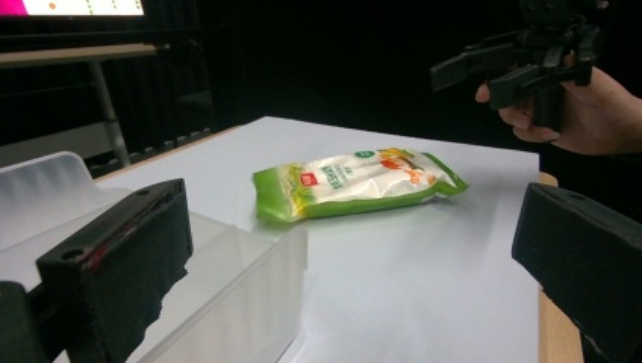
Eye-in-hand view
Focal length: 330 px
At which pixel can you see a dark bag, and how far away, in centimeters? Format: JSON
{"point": null, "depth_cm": null}
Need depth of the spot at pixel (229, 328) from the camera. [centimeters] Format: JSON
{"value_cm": 13.7}
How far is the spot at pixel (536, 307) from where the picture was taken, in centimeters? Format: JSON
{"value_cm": 23.2}
